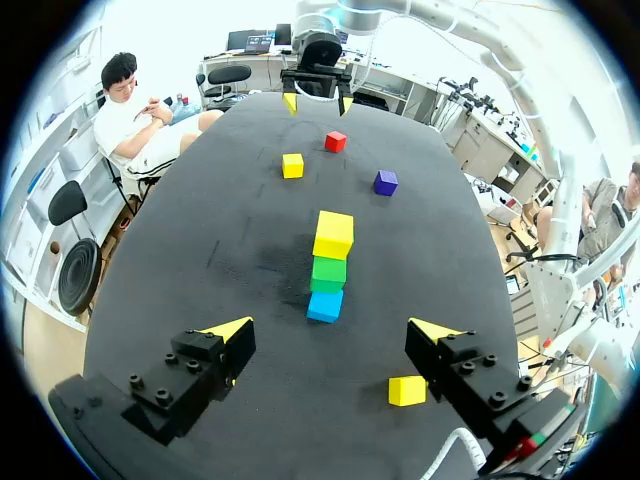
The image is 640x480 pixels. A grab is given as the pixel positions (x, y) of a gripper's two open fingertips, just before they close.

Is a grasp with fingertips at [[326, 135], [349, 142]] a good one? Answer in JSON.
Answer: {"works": false, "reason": "misses"}

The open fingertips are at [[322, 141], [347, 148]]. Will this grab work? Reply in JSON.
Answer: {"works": true}

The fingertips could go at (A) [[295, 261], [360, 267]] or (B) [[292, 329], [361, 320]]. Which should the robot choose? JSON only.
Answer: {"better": "A", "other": "slips"}

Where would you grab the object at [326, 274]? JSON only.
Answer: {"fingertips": [[297, 253], [358, 262]]}

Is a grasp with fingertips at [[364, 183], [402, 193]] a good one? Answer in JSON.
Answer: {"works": true}

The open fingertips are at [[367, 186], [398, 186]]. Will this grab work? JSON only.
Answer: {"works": true}

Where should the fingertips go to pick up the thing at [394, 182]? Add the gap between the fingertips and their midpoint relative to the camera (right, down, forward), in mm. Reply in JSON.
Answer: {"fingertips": [[365, 183], [400, 190]], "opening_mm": 68, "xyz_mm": [94, -100, 350]}

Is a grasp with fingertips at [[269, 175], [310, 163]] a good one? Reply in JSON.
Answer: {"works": true}

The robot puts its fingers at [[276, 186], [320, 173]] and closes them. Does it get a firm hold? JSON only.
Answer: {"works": false, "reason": "slips"}

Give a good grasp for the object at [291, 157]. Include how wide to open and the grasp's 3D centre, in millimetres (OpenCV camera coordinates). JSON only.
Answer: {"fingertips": [[276, 171], [307, 169]], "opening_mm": 52, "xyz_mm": [-62, -124, 334]}

